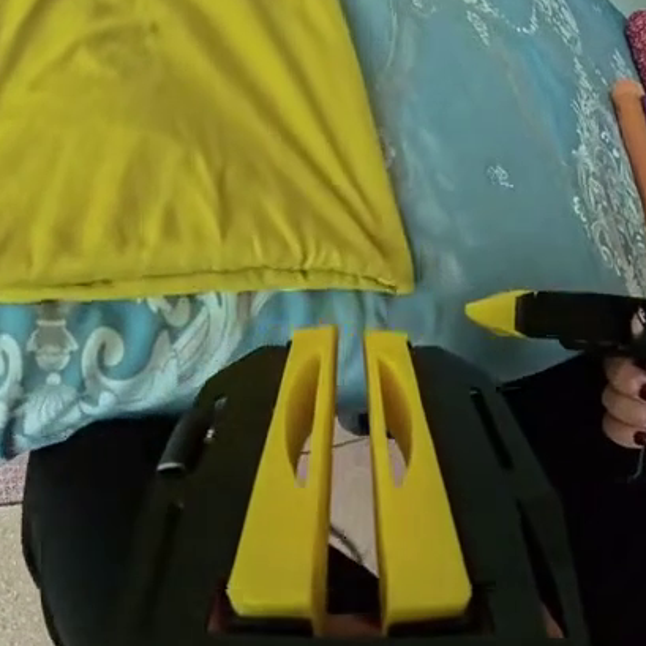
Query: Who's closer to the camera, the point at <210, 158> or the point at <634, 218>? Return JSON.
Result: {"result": "point at <210, 158>"}
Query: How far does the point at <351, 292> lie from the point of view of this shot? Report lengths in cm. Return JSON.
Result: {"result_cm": 32.5}
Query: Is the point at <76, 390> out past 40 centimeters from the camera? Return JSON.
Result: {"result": false}
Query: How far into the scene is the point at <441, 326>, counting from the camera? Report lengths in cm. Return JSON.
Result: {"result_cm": 38.2}
